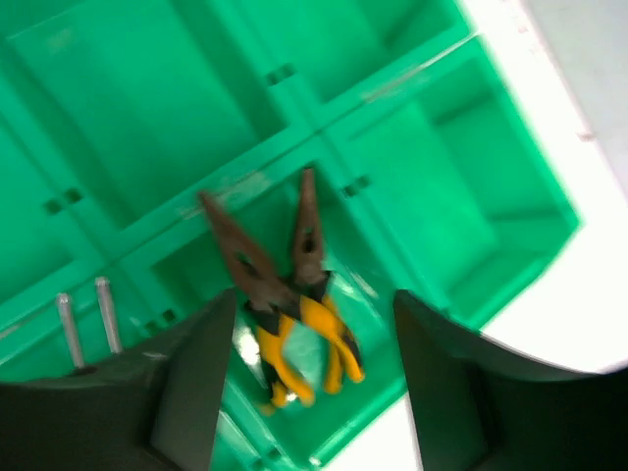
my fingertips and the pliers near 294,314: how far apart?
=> ~6.9 cm
